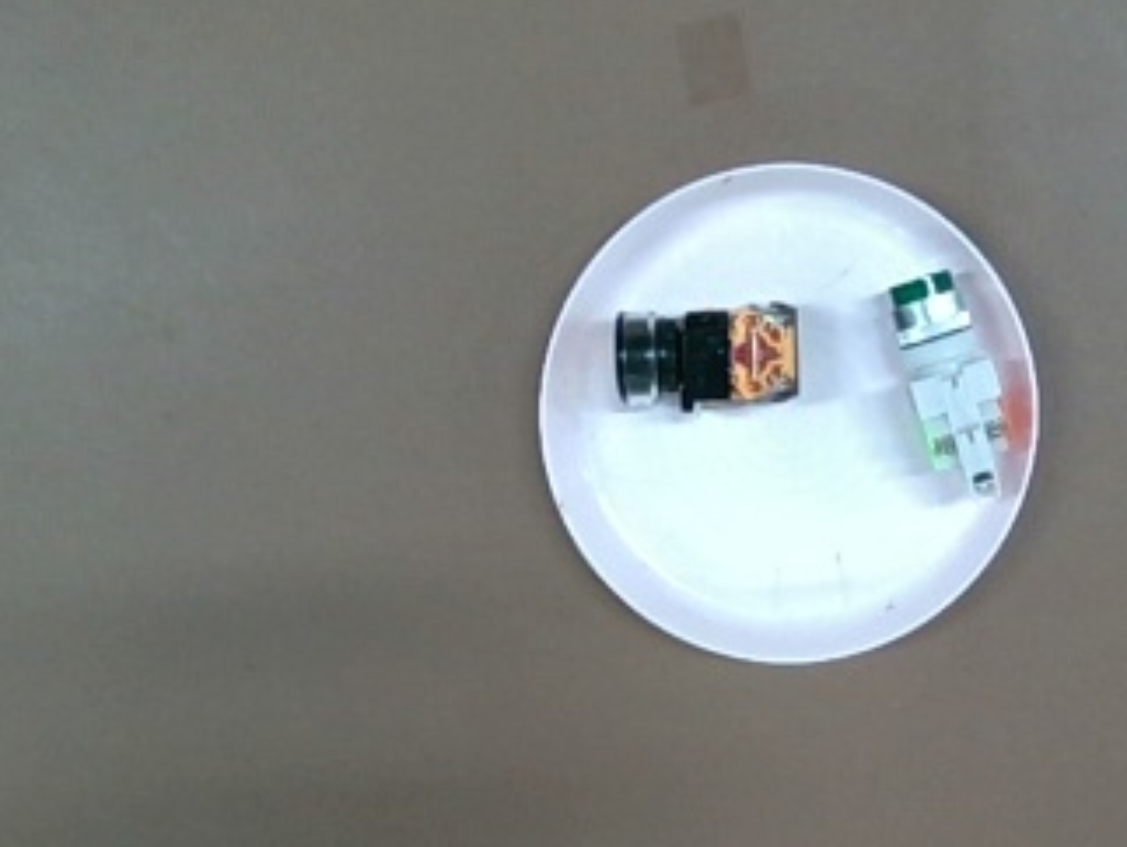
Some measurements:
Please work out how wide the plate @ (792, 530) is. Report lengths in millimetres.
183
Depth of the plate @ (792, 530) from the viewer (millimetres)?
520
